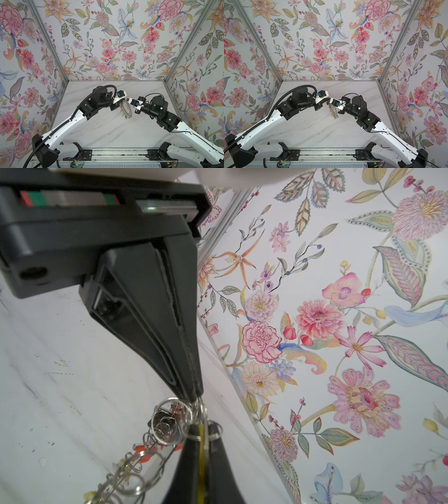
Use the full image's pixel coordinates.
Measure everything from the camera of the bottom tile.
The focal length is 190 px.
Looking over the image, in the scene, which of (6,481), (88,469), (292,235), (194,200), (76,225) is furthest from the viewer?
(292,235)

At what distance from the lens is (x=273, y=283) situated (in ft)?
2.195

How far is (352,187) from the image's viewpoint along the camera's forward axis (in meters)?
0.535

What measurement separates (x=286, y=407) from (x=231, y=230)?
657 mm

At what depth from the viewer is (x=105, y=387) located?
0.388 metres

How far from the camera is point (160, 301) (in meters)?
0.081

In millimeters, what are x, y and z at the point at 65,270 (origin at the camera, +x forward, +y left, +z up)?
(64, 61, 23)

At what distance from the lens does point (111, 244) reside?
6.4 cm

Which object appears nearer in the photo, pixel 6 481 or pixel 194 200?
pixel 194 200

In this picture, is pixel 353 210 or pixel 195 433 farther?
pixel 353 210

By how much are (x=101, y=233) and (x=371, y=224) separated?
0.654 m

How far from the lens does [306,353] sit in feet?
2.000

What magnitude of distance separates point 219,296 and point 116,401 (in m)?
0.556

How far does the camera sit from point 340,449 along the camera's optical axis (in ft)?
1.824

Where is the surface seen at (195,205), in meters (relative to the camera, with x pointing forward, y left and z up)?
(0.106, 0.017, 0.072)

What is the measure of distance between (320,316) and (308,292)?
7.8 cm

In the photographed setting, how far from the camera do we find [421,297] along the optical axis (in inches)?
18.38

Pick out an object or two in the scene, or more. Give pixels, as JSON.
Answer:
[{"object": "keys", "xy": [141, 450]}]
